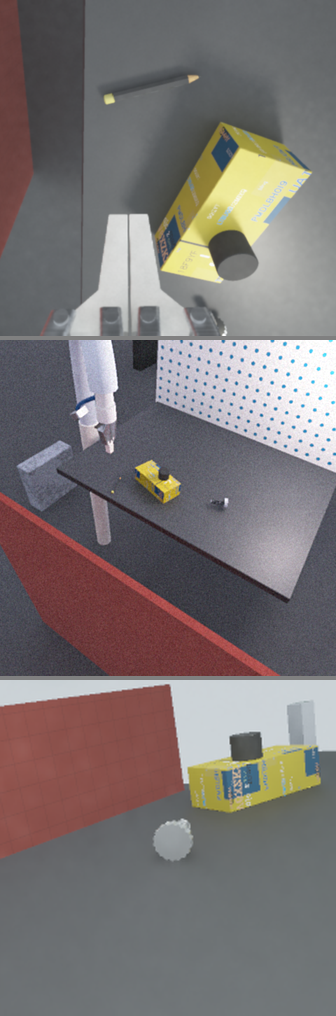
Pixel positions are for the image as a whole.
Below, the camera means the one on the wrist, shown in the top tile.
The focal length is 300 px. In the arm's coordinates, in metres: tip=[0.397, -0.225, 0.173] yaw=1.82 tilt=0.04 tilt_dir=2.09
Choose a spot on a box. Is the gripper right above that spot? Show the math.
Box: at (227, 198)
Spot straight below the gripper: (119, 96)
Error right in the image ≈ 0.105 m
Error up in the image ≈ -0.090 m
Image right, in the arm's axes = (cos(yaw), sin(yaw)) = (cos(1.82), sin(1.82)) = (-0.247, 0.969)
Image up, in the arm's axes = (-sin(yaw), cos(yaw)) = (-0.969, -0.247)
Move = error right × image right + error up × image up = 0.105 × (-0.247, 0.969) + (-0.090) × (-0.969, -0.247) = (0.061, 0.124) m
Target = tip + move = (0.397, -0.225) + (0.061, 0.124) = (0.458, -0.101) m
Length of the move = √(0.061² + 0.124²) = 0.138 m
Lined up (within 0.02 m)? 0.138 ≥ 0.02, so no
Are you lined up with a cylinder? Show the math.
Cylinder: at (232, 255)
Spot straight below the gripper: (119, 96)
Error right in the image ≈ 0.107 m
Error up in the image ≈ -0.136 m
Image right, in the arm's axes = (cos(yaw), sin(yaw)) = (cos(1.82), sin(1.82)) = (-0.247, 0.969)
Image up, in the arm's axes = (-sin(yaw), cos(yaw)) = (-0.969, -0.247)
Move = error right × image right + error up × image up = 0.107 × (-0.247, 0.969) + (-0.136) × (-0.969, -0.247) = (0.105, 0.137) m
Target = tip + move = (0.397, -0.225) + (0.105, 0.137) = (0.502, -0.088) m
Length of the move = √(0.105² + 0.137²) = 0.173 m
Lined up (within 0.02 m)? 0.173 ≥ 0.02, so no
